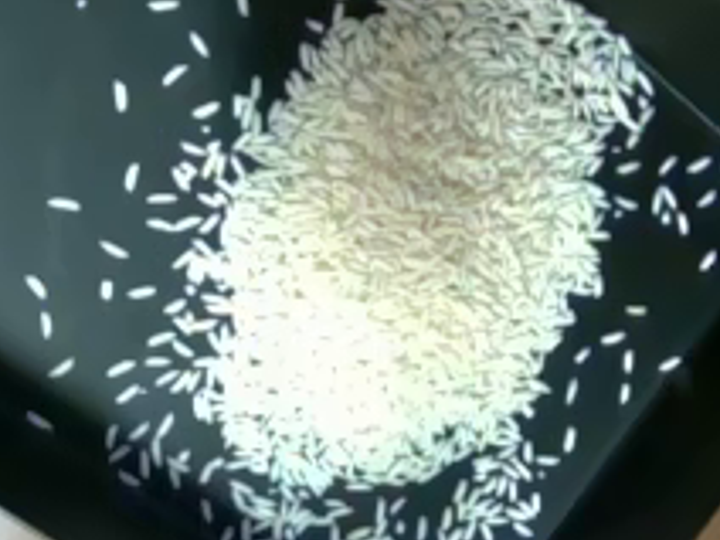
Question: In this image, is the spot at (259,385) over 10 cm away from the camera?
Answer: Yes.

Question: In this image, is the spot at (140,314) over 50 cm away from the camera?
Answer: No.

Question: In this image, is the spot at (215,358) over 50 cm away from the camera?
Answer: No.

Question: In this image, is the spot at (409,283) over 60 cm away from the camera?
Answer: No.

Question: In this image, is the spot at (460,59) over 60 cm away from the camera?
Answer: No.

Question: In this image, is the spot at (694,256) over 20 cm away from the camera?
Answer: Yes.

